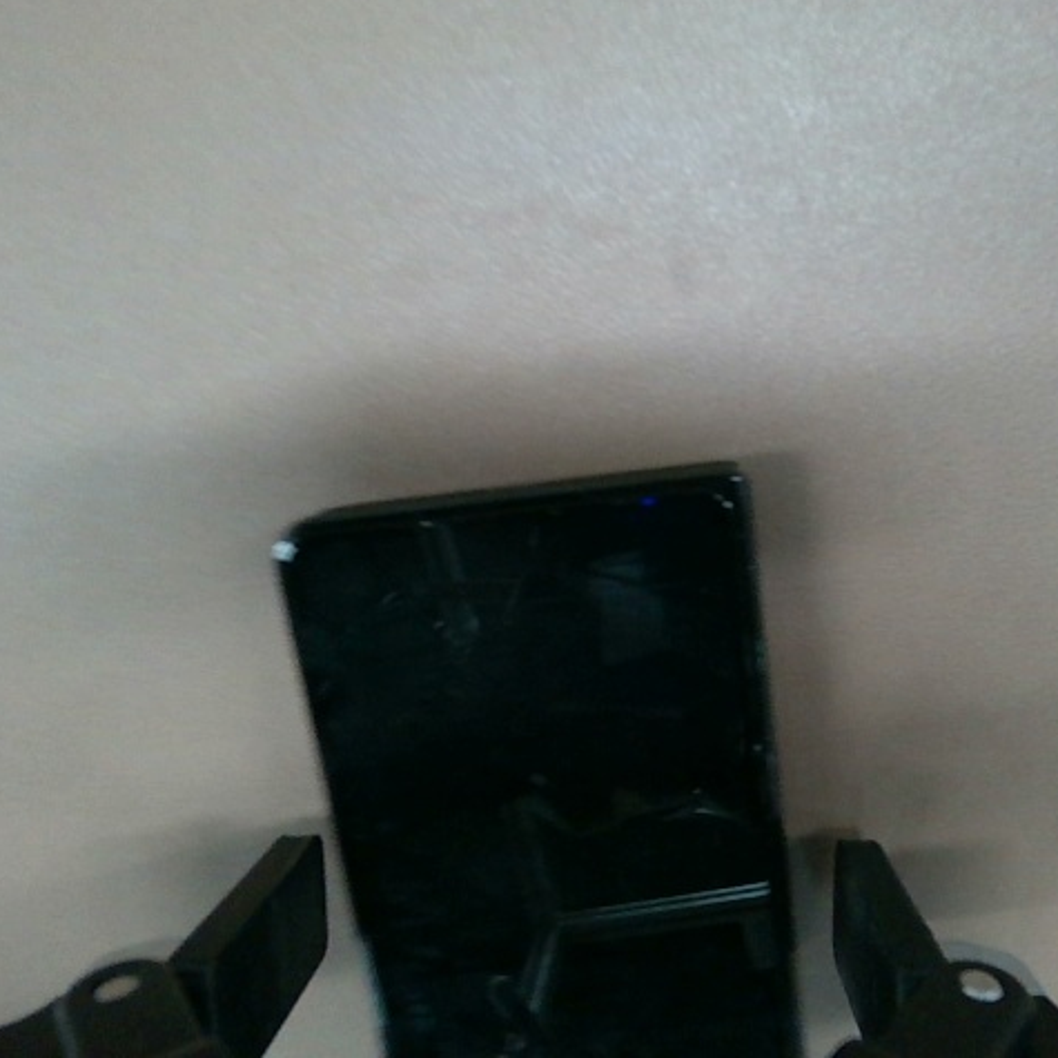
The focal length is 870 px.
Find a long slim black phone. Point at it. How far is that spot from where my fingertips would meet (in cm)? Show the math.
Where the fingertips would meet: at (580, 859), depth: about 16.4 cm
Long slim black phone: at (535, 678), depth: about 12.3 cm
Forward = object depth - fingertip depth = 12.3 - 16.4 = -4.1 cm
Right of the fingertips: about -0.4 cm
Down from the fingertips: about -4.2 cm
Straight-line distance = sqrt(forward^2 + right^2 + down^2) = sqrt((-4.1)^2 + (-0.4)^2 + (-4.2)^2) = 5.9 cm
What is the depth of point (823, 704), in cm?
13.9
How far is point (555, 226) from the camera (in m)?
0.123
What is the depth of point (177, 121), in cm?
12.0
